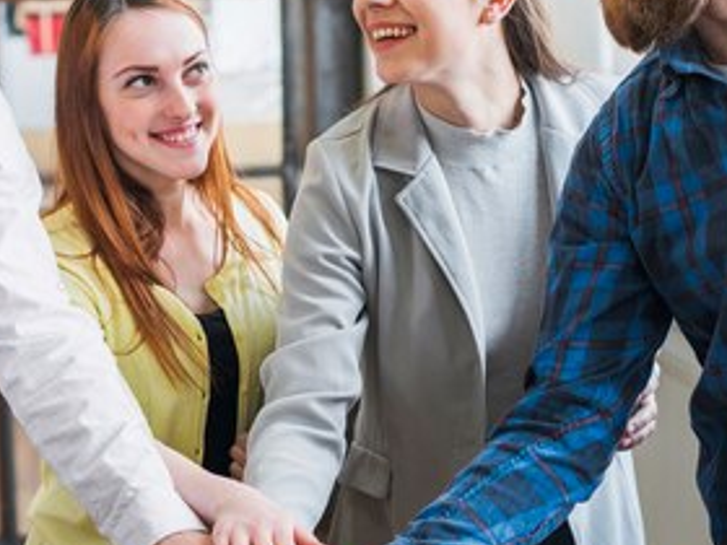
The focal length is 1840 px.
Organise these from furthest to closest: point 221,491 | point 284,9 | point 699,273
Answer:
point 284,9 → point 221,491 → point 699,273

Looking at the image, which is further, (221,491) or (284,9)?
(284,9)

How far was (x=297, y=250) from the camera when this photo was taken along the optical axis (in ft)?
6.89

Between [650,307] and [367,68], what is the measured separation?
281cm

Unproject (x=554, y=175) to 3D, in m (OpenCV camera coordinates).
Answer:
(0.22, -0.11, 2.12)

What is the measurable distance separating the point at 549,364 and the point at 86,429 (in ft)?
1.59

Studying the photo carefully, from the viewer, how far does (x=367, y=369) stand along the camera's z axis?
2.15 metres

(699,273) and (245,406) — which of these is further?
(245,406)

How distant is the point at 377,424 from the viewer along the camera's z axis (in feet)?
7.04

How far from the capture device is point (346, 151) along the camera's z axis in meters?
2.16

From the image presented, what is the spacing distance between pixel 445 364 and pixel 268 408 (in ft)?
0.67

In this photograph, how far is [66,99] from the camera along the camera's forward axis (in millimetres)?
2266

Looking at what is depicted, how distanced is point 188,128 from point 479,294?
427 millimetres

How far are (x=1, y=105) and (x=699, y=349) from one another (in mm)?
765

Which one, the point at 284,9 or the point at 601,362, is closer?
the point at 601,362

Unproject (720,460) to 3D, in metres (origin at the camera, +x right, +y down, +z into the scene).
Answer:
(0.33, 0.17, 1.70)

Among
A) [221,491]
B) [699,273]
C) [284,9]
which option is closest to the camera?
[699,273]

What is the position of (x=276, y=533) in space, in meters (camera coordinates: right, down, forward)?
(-0.09, 0.27, 1.91)

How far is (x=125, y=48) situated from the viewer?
2.25 metres

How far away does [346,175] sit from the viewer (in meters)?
2.13

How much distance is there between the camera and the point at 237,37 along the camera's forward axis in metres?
4.65

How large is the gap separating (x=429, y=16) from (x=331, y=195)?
0.24 m

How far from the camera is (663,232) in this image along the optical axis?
168cm
